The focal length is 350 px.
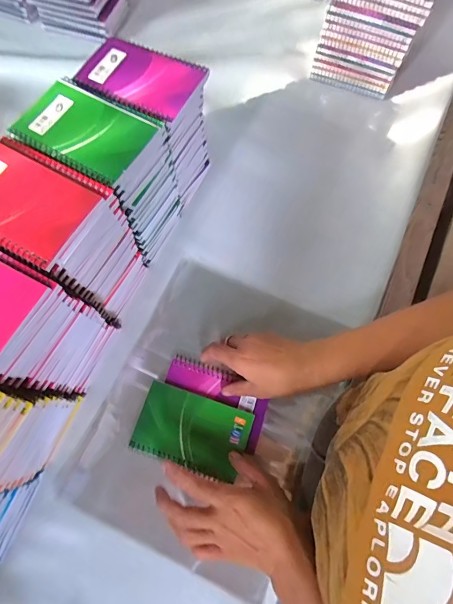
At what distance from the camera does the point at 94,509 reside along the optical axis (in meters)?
0.39

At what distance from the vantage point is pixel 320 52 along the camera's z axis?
1.870 feet

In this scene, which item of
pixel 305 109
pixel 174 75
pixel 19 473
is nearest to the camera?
pixel 19 473

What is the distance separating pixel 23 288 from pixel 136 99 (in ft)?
0.77

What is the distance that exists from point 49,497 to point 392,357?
40.6cm

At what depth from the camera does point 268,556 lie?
12.82 inches

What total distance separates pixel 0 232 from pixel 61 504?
1.005 ft

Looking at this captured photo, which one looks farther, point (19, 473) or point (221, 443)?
point (221, 443)

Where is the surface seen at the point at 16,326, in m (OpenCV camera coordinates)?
(-0.167, 0.019, 0.281)

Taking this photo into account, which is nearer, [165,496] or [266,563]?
[266,563]

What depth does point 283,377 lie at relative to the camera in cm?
37.0

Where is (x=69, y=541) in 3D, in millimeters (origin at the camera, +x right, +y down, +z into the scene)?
(-176, 267, 395)

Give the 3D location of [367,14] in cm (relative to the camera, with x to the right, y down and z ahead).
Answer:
(20.0, -40.8, 50.2)

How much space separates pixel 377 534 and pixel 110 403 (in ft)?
1.09

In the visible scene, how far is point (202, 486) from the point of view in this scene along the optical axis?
13.76 inches

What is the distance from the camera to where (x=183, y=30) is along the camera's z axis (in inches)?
27.05

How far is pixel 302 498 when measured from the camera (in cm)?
36.5

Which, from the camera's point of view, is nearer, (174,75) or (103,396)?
(174,75)

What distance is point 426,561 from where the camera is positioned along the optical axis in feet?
0.57

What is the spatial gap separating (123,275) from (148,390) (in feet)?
0.48

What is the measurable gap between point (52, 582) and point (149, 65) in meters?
0.58

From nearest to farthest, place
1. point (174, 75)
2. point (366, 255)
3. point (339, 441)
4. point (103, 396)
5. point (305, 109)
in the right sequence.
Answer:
point (339, 441) → point (174, 75) → point (103, 396) → point (366, 255) → point (305, 109)

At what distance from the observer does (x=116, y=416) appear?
17.16 inches
